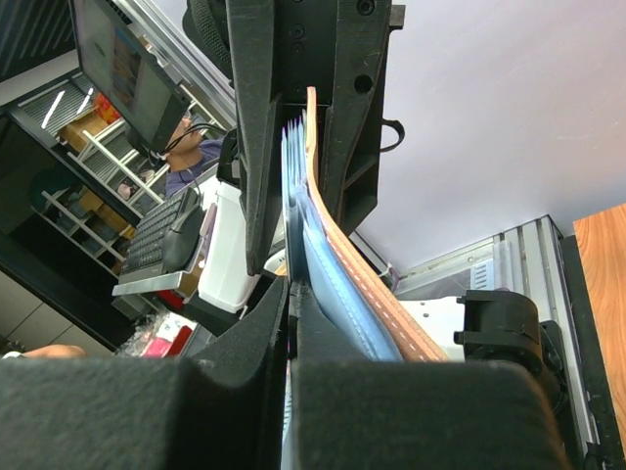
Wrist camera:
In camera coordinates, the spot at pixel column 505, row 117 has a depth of 57.9 cm.
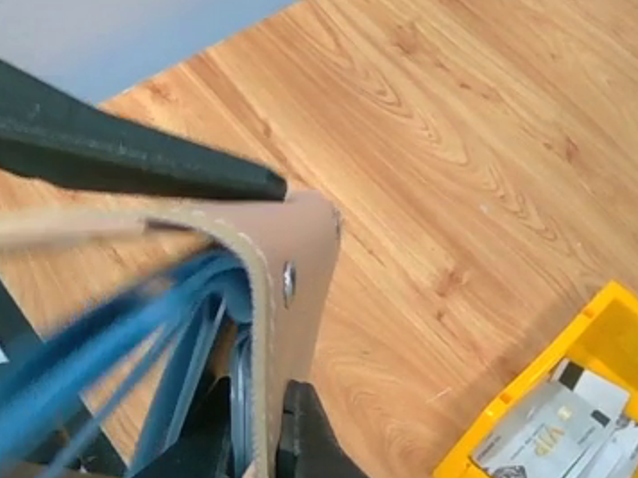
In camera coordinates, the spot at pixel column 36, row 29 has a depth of 63.3 cm.
